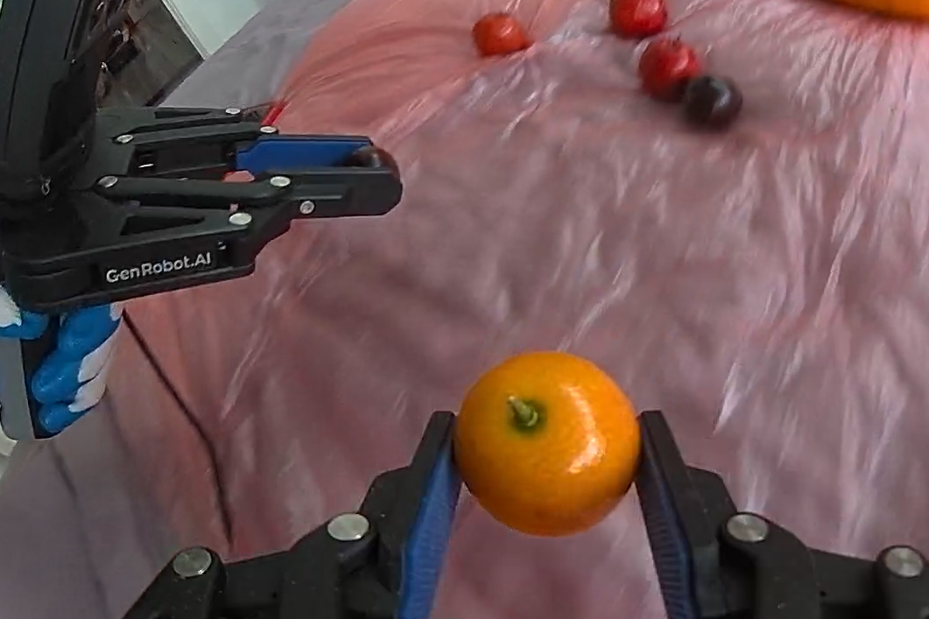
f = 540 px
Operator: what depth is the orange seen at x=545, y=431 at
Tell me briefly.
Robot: The orange seen at x=545, y=431 is at a depth of 9.7 centimeters.
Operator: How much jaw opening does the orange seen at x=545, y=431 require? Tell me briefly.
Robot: The orange seen at x=545, y=431 measures 3.6 centimeters across.
